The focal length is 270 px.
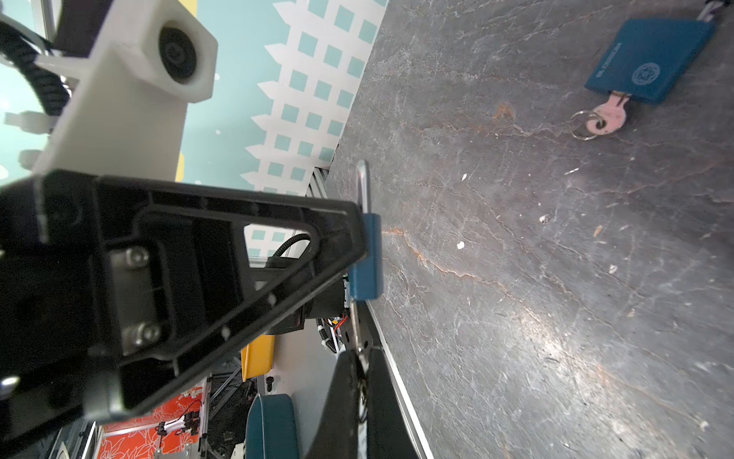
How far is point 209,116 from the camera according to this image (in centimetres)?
48.4

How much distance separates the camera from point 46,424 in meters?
0.073

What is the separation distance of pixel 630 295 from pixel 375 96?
373 millimetres

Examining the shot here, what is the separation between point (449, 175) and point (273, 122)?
40.6 cm

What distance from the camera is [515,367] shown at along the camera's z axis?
20.1cm

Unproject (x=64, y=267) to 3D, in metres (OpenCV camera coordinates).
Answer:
(-0.084, 0.010, 0.074)

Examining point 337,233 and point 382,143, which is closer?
point 337,233

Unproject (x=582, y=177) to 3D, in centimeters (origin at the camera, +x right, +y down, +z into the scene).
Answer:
(13.8, -3.2, 17.4)

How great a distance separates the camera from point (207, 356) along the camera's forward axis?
3.01 inches

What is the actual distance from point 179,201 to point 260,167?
21.20 inches

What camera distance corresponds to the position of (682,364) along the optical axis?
0.135 m

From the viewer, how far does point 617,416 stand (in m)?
0.153

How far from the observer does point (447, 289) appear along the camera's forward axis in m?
0.260

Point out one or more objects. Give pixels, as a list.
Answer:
- inserted key [358, 328]

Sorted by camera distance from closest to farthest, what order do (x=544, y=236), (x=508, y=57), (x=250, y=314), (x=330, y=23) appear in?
1. (x=250, y=314)
2. (x=544, y=236)
3. (x=508, y=57)
4. (x=330, y=23)

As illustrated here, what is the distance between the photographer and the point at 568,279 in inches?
6.94

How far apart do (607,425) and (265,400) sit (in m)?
0.545

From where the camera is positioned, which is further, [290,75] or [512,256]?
[290,75]
